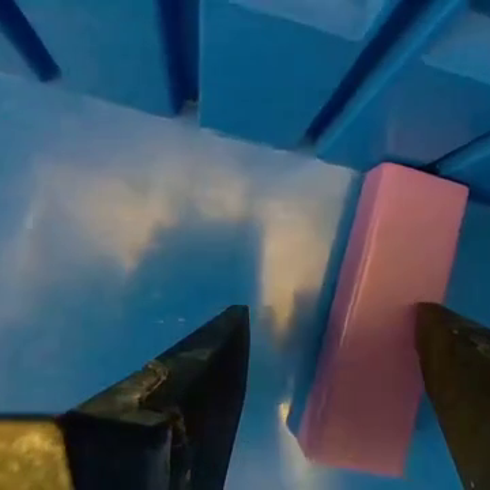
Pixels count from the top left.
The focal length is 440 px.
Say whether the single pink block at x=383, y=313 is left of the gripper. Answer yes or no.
no
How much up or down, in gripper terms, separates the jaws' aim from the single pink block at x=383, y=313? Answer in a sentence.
You need 0.5 cm up.
